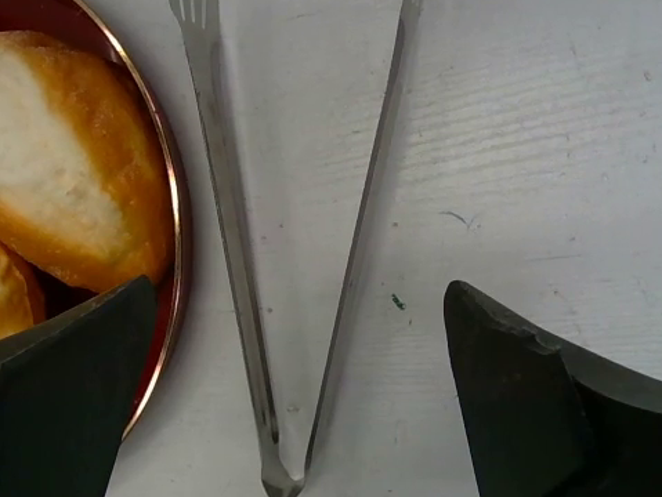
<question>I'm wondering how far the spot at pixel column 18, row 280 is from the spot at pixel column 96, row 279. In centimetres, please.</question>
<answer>They're about 3.3cm apart.</answer>
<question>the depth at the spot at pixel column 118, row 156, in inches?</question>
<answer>Around 9.1in.</answer>
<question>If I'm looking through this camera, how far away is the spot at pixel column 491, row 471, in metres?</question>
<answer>Depth: 0.113m.</answer>
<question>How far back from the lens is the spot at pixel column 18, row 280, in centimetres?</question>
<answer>It's 24.0cm away.</answer>
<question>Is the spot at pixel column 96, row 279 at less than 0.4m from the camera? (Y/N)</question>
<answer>Y</answer>
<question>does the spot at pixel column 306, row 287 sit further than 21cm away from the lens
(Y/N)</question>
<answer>Y</answer>
